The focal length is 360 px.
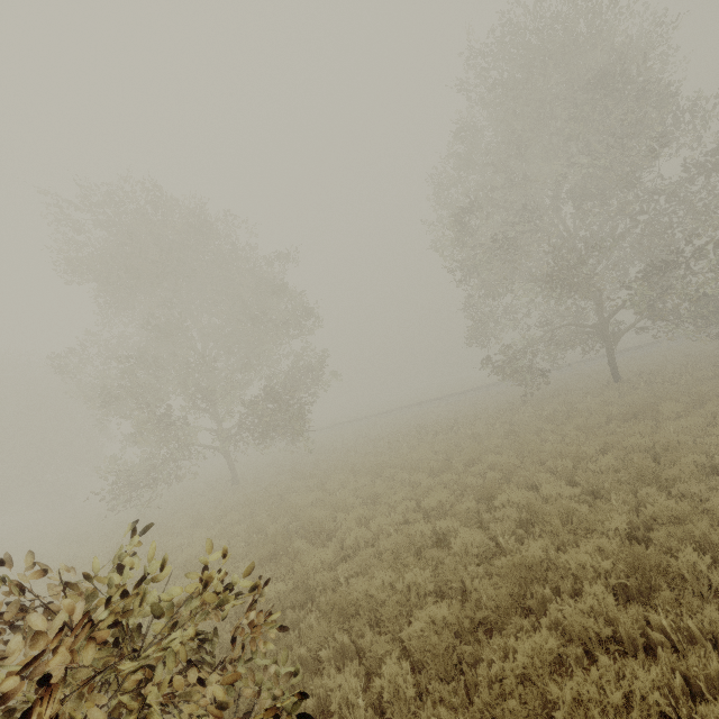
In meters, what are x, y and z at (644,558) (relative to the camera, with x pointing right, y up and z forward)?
(3.85, -2.69, 4.86)

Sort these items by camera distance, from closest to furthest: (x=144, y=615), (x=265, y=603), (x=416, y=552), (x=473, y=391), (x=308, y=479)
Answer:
(x=144, y=615), (x=265, y=603), (x=416, y=552), (x=308, y=479), (x=473, y=391)

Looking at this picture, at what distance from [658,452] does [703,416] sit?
4045 mm

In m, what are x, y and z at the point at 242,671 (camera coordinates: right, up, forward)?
(-1.09, -2.89, 3.33)

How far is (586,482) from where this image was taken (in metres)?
8.19

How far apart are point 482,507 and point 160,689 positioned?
7798 millimetres

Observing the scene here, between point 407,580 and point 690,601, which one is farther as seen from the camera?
point 407,580

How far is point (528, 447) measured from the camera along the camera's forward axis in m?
11.6

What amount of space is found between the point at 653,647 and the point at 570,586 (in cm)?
105

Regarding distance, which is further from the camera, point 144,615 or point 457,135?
point 457,135

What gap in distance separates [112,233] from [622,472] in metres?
23.1

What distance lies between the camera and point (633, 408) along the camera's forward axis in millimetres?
12953

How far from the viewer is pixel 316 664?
209 inches

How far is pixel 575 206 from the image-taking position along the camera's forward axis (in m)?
17.5

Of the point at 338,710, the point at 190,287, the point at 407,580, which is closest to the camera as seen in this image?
the point at 338,710

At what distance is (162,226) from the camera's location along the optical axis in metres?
17.6

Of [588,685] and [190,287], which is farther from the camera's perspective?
[190,287]

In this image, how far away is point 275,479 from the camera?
1894cm

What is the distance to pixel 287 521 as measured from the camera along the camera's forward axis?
11711 millimetres

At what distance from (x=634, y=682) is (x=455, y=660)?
183 cm

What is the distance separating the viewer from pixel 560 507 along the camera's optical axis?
6957 millimetres
